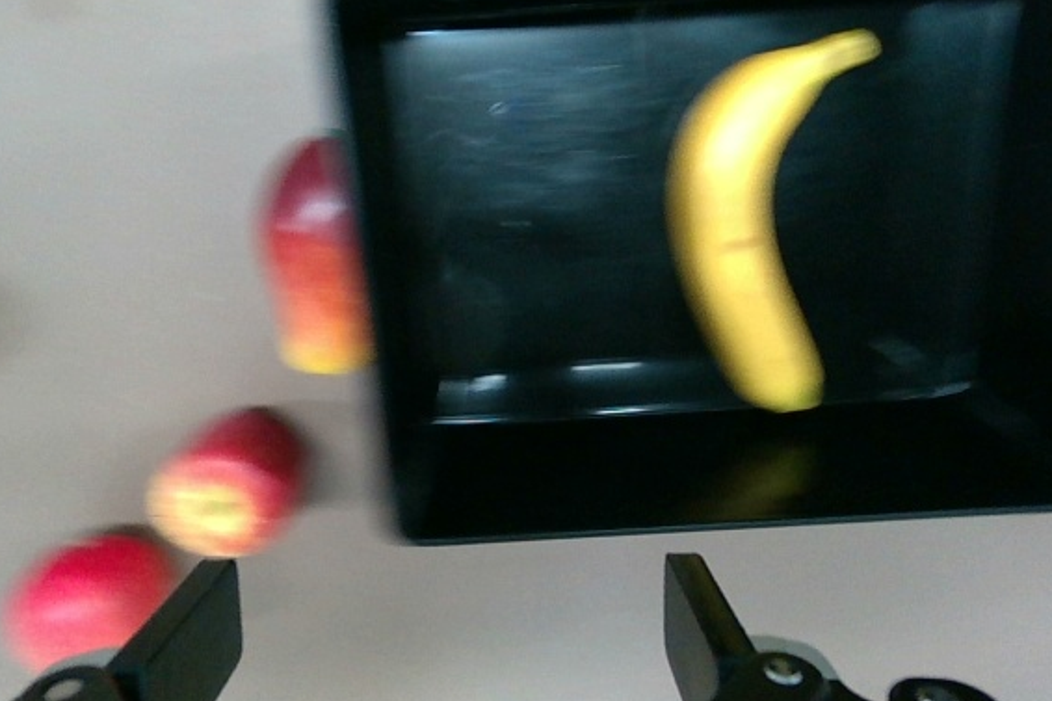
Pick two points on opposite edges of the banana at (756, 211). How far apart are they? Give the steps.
Physical size ≈ 17.6 cm
Edges: (728, 380), (784, 49)
Size in pixels = sqrt((784 - 728)^2 + (380 - 49)^2) = 336 px
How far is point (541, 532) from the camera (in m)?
0.32
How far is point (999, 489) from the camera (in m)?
0.32
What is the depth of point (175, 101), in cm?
36.5
